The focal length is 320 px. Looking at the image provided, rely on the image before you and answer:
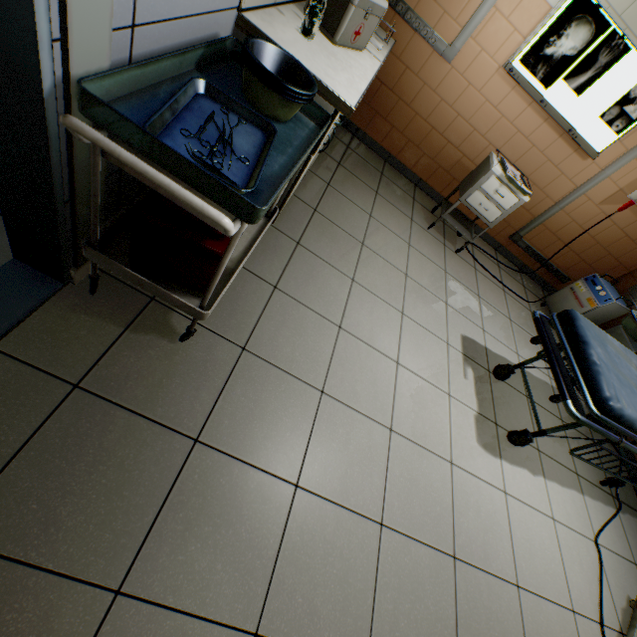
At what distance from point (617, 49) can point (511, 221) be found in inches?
69.6

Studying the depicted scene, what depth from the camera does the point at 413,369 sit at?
2.30 m

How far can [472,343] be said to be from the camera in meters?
2.90

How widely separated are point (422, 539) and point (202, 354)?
1.48 metres

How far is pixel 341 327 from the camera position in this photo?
2129 mm

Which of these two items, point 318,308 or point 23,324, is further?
point 318,308

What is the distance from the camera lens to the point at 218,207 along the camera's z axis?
0.96m

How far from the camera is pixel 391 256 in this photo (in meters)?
2.94

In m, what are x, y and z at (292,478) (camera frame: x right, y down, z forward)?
(-0.12, 0.74, 1.47)

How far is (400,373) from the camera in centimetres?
221

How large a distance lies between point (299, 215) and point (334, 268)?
52cm

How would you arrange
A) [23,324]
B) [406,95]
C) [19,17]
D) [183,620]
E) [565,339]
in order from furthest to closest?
1. [406,95]
2. [565,339]
3. [23,324]
4. [183,620]
5. [19,17]

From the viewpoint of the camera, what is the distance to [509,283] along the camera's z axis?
13.6 feet

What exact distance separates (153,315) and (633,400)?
9.10 feet

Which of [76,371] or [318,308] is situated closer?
[76,371]

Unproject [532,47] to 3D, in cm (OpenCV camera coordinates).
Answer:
(198, -250, 294)

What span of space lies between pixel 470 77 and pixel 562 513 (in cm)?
404

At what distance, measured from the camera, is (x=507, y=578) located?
1.81m

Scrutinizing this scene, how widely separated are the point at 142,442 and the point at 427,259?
2.94 meters

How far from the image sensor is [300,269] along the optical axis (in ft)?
7.23

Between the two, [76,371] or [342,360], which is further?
[342,360]

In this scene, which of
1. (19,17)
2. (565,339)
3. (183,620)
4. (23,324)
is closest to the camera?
(19,17)

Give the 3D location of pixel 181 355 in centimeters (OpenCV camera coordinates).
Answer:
(-64, 17, 149)
